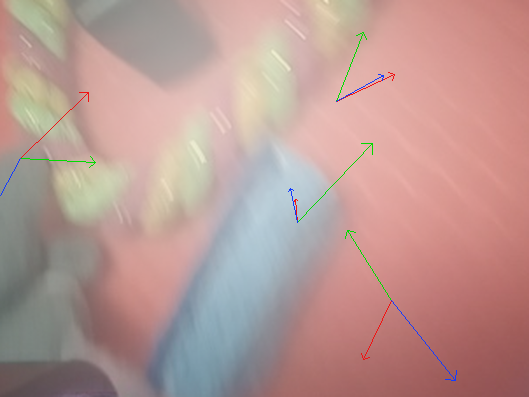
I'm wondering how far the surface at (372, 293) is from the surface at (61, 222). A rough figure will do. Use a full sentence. The real-world distance between the surface at (61, 222) and the surface at (372, 293) is approximately 4 inches.
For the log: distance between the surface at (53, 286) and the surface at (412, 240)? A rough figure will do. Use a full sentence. A straight line from the surface at (53, 286) to the surface at (412, 240) would be 4 inches long.
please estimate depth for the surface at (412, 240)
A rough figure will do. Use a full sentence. The image puts the surface at (412, 240) at a depth of 7 inches.
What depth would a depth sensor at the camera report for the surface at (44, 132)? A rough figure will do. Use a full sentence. The camera's distance to the surface at (44, 132) comes out to 8 inches.
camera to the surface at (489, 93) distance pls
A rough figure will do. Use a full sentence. Along the camera's viewing axis, the surface at (489, 93) is 7 inches out.
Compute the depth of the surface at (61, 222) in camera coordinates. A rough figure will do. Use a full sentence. The distance between the lens and the surface at (61, 222) is 8 inches.
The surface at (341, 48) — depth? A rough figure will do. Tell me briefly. The depth of the surface at (341, 48) is 7 inches.
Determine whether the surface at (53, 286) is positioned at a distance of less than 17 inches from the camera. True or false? true
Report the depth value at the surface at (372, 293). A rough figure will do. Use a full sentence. From the lens, the surface at (372, 293) is about 7 inches away.
